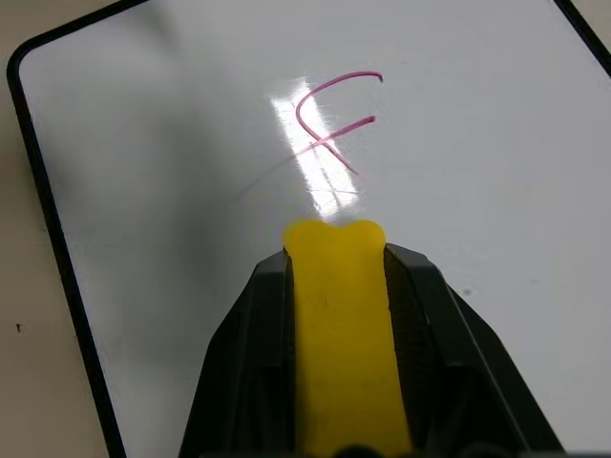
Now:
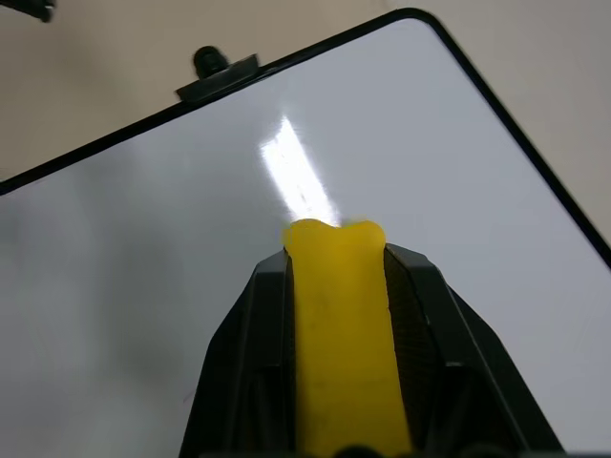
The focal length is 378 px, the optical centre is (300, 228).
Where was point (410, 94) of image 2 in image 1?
out of view
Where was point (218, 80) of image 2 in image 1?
out of view
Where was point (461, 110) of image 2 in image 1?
out of view
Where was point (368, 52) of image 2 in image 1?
out of view
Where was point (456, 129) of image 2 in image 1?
out of view
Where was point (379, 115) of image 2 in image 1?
out of view
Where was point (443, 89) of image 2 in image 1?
out of view
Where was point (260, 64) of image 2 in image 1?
out of view
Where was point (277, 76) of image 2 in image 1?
out of view
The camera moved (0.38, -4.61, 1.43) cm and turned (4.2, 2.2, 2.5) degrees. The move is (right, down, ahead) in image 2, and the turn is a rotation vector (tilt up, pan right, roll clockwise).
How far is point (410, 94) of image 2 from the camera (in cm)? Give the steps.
Match in image 1: out of view, so can't triangulate
Depth by eye ≈ 13.5 cm
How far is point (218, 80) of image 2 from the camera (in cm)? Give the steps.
Match in image 1: out of view, so can't triangulate
Depth by eye ≈ 13.5 cm
